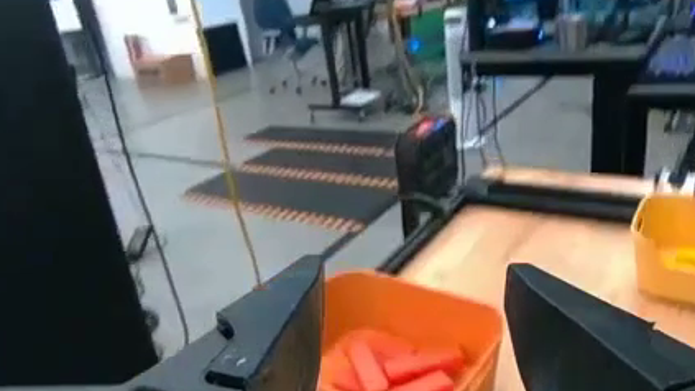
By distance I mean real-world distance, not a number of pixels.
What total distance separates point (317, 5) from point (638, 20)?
3.241 meters

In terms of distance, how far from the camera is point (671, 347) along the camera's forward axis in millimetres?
68

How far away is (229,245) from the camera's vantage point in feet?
9.144

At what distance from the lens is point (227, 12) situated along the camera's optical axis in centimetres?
624.1

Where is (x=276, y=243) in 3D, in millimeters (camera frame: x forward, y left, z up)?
(2727, 354, -246)

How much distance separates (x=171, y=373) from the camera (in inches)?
2.48

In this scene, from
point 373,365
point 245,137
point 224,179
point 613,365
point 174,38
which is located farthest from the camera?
point 174,38

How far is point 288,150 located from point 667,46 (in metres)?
2.967

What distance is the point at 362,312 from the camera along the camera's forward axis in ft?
1.944

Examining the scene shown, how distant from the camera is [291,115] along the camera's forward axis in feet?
16.396

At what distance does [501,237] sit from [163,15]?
20.635 feet

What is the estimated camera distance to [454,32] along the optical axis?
335.1 centimetres

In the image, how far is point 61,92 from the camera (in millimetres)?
1432

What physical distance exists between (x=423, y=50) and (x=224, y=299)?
3.292 m

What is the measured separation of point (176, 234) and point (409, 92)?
8.302 feet

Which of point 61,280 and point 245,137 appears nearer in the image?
point 61,280

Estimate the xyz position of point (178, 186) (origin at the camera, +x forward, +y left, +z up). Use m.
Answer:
(3.706, 1.150, 0.061)

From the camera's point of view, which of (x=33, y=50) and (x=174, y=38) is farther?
(x=174, y=38)

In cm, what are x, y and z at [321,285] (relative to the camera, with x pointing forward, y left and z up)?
(9.6, 0.5, -1.6)

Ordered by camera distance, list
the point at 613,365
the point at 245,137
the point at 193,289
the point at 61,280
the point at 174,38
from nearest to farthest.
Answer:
the point at 613,365
the point at 61,280
the point at 193,289
the point at 245,137
the point at 174,38

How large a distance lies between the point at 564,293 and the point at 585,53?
131.7 centimetres

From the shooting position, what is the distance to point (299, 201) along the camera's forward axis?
10.483 ft

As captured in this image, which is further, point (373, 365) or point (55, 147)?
point (55, 147)
